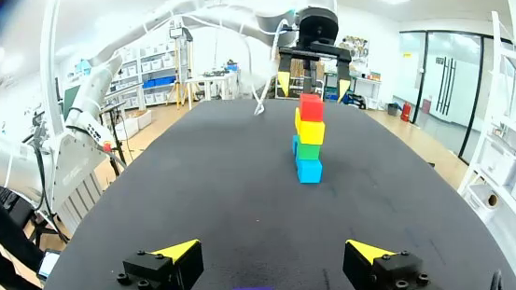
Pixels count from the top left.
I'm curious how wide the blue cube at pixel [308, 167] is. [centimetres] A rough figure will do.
3 centimetres
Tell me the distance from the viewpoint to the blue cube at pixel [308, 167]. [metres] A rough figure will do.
0.29 metres
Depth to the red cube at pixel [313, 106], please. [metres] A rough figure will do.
0.26 metres
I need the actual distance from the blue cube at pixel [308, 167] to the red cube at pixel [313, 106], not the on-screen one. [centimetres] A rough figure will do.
9 centimetres
